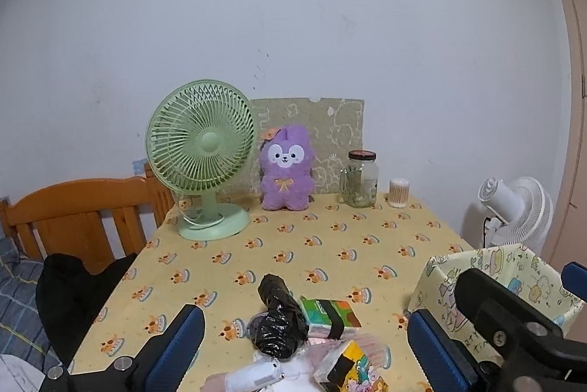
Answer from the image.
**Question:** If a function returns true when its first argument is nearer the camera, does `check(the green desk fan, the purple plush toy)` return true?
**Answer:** Yes.

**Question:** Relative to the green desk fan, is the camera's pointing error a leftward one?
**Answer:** No.

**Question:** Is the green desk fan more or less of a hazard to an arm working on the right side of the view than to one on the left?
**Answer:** Less.

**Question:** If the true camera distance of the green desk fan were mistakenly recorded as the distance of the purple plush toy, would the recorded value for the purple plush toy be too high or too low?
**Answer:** Too low.

